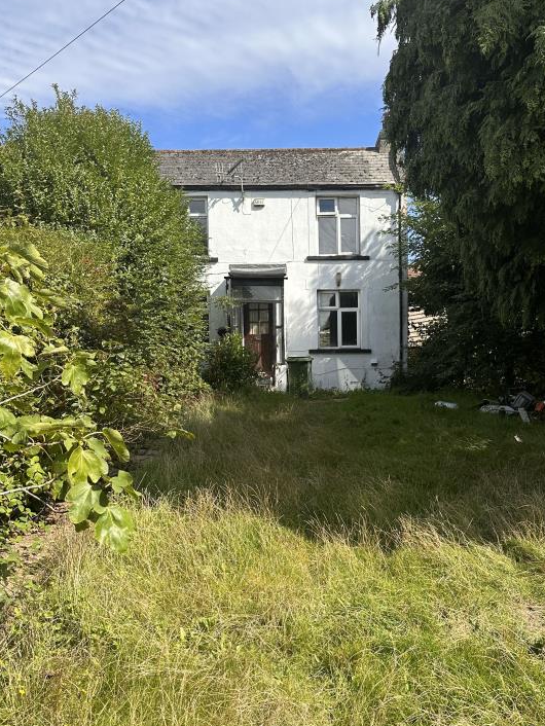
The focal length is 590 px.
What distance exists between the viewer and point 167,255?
34.9 feet

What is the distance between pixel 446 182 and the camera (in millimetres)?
6284

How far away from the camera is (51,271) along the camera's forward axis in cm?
651

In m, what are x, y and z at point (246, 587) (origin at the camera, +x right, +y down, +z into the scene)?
(-0.17, 1.47, 3.81)

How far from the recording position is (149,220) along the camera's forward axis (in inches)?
417

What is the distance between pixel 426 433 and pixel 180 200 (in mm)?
7754

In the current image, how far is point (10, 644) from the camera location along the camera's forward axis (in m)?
3.35

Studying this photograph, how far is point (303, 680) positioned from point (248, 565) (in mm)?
1306

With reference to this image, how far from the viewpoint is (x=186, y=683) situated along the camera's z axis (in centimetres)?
281

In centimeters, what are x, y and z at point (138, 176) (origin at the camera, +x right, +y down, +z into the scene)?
(-252, -353, 1165)

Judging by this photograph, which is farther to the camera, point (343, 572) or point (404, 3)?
point (404, 3)

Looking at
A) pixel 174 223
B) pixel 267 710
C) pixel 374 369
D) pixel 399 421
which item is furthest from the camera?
pixel 374 369

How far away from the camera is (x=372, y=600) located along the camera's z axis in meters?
3.56

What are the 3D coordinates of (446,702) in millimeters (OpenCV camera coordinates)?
(811, 1581, 2630)

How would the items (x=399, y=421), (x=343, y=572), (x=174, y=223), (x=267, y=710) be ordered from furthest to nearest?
(x=174, y=223)
(x=399, y=421)
(x=343, y=572)
(x=267, y=710)

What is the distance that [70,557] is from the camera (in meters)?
4.22

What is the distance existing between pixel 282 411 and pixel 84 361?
29.0 feet

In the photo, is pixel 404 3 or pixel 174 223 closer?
pixel 404 3

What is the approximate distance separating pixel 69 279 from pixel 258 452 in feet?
9.48

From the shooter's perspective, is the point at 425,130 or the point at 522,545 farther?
the point at 425,130

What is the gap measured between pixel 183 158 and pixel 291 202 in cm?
360

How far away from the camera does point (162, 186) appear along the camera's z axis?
41.4 feet

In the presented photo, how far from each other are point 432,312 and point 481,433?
6.29m
